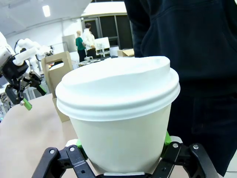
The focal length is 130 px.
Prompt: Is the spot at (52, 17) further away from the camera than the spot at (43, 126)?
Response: yes

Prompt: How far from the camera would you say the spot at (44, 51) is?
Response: 1.89 m

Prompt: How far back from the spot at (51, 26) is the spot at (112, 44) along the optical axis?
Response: 1.43 m

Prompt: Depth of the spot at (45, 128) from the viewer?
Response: 0.41 m

